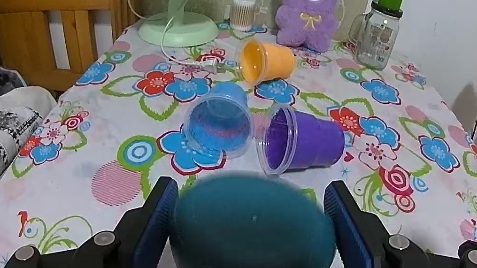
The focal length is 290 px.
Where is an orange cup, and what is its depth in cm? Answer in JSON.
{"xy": [265, 60], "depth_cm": 42.1}
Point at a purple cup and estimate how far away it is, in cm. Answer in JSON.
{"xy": [300, 139], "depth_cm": 28.5}
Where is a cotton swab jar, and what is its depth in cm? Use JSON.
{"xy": [244, 12], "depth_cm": 63.6}
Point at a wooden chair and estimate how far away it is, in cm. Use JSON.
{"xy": [49, 24], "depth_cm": 67.1}
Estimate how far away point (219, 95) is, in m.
0.298
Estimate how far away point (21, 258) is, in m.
0.056
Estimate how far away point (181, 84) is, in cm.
44.4
